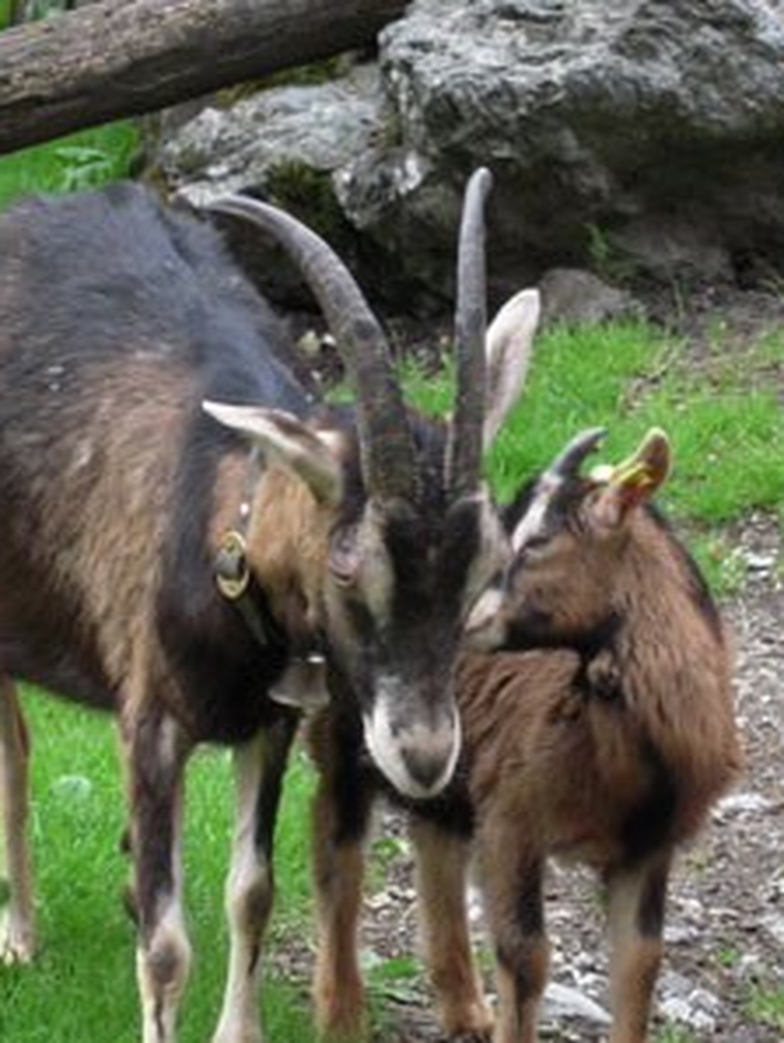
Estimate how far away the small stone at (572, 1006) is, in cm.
532.4
